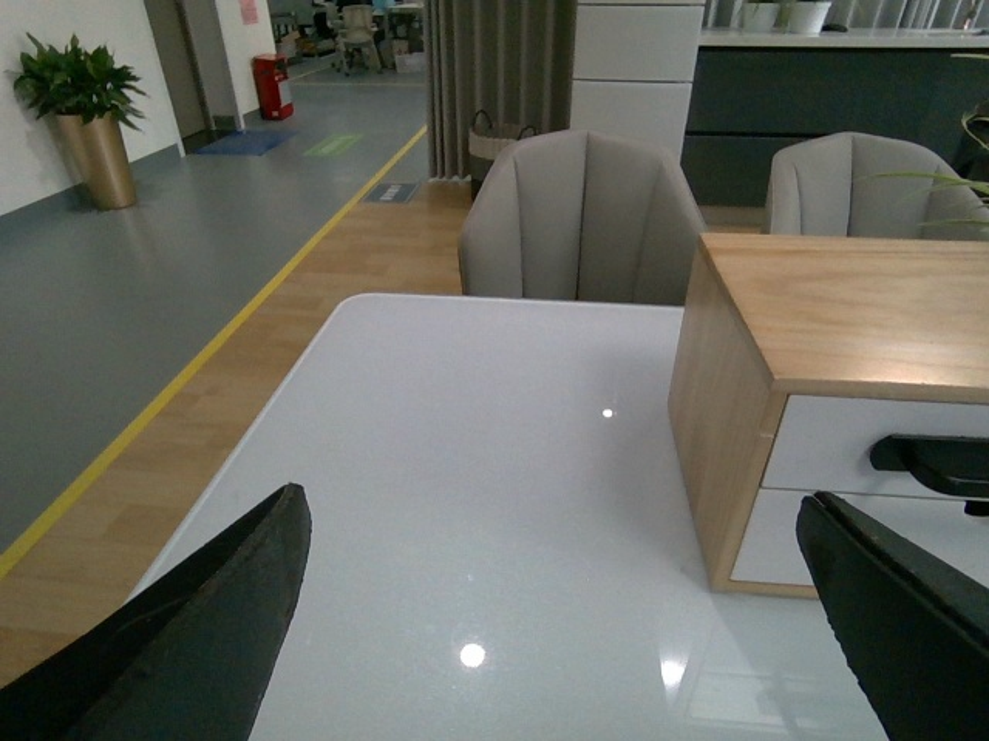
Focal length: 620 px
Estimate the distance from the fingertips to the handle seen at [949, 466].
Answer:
around 0.381 meters
